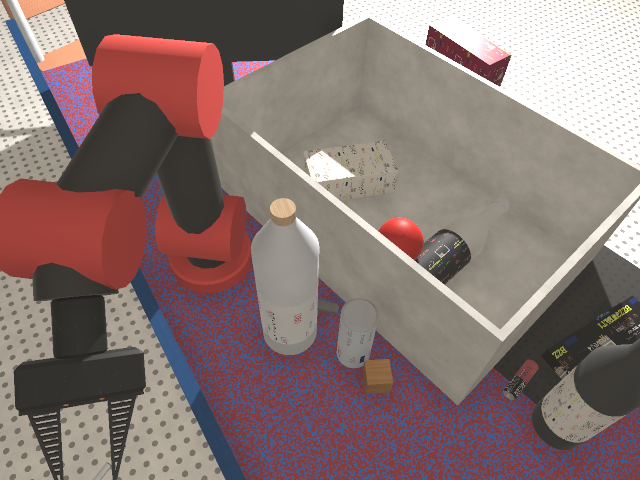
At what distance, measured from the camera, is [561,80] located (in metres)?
2.347

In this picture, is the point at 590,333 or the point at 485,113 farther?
the point at 485,113

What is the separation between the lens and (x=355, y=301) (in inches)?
28.45

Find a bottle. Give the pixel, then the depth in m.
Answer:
(286, 279), 0.635 m

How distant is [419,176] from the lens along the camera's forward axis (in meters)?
1.051

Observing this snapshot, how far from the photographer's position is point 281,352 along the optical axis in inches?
31.93

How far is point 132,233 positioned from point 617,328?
0.750 metres

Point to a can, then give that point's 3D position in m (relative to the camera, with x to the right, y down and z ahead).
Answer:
(356,332), at (0.050, 0.127, 0.701)

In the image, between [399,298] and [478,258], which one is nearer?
[399,298]

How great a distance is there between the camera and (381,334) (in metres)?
0.835

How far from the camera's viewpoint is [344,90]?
110.2 cm

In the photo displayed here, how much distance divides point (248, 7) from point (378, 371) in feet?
2.283

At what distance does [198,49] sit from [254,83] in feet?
1.111

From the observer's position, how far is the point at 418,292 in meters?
0.675

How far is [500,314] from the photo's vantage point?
86.2 centimetres

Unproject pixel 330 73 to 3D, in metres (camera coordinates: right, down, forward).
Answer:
(0.021, -0.337, 1.033)

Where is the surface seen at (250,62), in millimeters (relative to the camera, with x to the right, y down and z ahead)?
(-175, -447, 1285)

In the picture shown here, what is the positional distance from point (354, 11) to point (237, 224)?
2206 millimetres

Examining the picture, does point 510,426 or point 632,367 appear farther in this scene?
point 510,426
